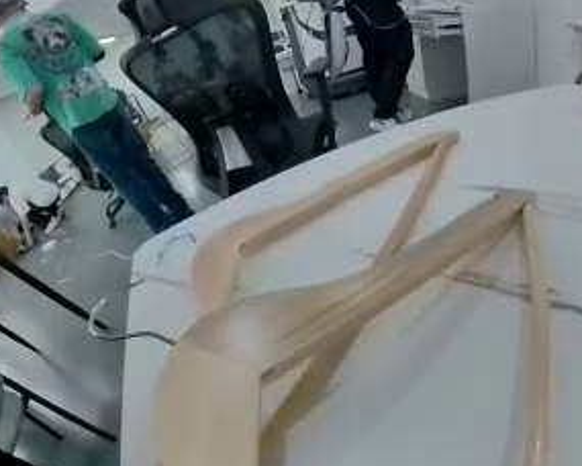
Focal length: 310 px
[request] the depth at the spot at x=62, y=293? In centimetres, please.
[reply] 194.8 centimetres.
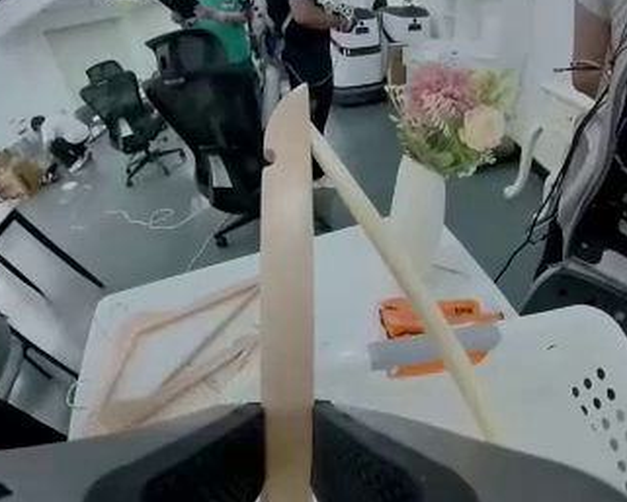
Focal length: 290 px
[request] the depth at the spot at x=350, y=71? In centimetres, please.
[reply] 297.3 centimetres.
